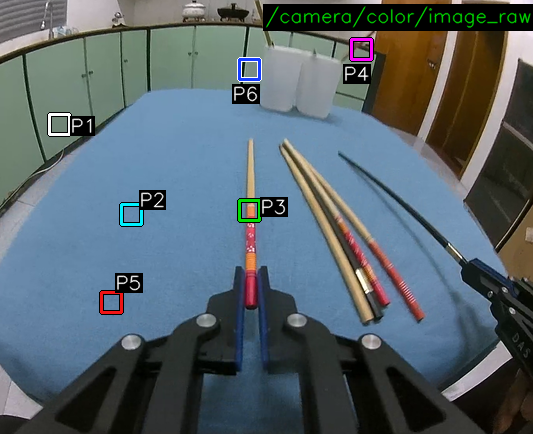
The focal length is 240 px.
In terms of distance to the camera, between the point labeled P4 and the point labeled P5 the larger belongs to the point labeled P4.
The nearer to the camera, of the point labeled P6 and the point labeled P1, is the point labeled P1.
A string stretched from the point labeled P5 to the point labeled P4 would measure two hundred twenty-five centimetres.
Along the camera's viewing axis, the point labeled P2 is eighteen centimetres out.
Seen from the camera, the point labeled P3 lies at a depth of nineteen centimetres.
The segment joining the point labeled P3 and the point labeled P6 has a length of two hundred six centimetres.
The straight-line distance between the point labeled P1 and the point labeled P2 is one hundred forty-nine centimetres.
